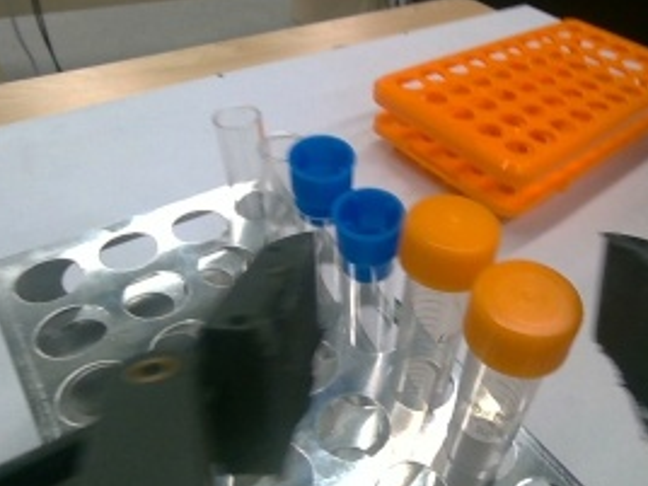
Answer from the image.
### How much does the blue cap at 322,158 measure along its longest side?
0.8 inches.

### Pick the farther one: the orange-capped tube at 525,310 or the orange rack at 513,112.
The orange rack.

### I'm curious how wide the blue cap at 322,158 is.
0.6 inches.

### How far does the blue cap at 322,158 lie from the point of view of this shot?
5.2 inches.

